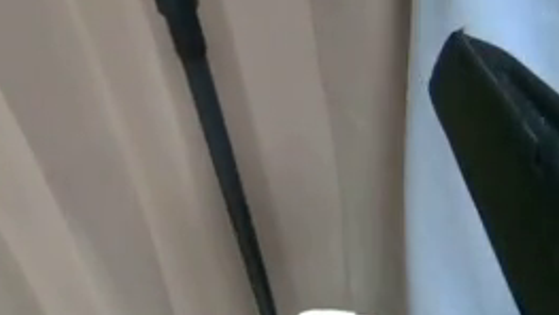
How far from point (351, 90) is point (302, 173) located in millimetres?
201

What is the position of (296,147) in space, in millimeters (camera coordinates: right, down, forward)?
(22, -15, 996)

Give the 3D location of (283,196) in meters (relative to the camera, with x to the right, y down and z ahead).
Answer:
(0.004, 0.056, 1.064)

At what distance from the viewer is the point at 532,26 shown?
713mm

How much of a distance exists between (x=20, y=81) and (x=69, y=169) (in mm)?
151

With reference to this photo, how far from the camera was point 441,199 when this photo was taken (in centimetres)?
93.1

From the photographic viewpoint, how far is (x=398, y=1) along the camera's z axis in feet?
2.495

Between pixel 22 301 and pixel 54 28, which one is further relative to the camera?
pixel 22 301

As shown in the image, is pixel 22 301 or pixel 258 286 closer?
pixel 258 286

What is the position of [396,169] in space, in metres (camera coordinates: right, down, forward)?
(0.143, 0.012, 0.930)

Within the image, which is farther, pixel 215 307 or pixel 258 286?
pixel 215 307

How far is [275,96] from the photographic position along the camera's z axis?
928 mm

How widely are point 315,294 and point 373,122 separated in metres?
0.442

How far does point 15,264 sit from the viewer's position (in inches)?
39.74

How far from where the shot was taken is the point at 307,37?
33.72 inches

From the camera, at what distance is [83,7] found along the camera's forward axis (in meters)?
0.740

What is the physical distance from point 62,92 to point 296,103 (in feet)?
1.018

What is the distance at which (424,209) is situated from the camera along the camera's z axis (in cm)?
93.5

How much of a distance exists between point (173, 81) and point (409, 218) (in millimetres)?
360

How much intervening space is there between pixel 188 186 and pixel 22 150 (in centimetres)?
22.5

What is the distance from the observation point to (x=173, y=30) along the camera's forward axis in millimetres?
568
